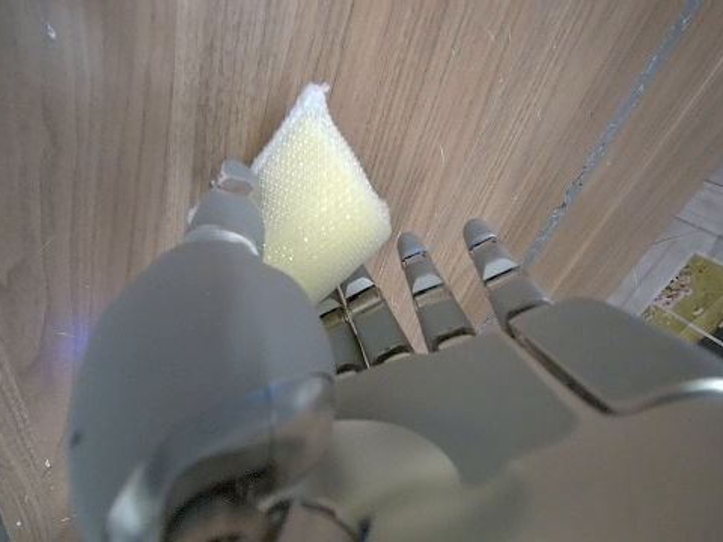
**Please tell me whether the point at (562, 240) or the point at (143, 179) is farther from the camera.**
The point at (562, 240) lies farther out.

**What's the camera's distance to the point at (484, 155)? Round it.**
About 27 cm from the camera.

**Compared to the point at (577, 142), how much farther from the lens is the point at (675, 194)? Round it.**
The point at (675, 194) sits 14 cm further back.

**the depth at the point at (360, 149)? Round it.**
Its depth is about 22 cm.

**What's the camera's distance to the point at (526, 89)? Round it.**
Roughly 26 cm.

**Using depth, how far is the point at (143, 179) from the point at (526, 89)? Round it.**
Around 26 cm, point to point.

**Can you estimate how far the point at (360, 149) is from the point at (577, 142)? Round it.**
Straight line: 22 cm.

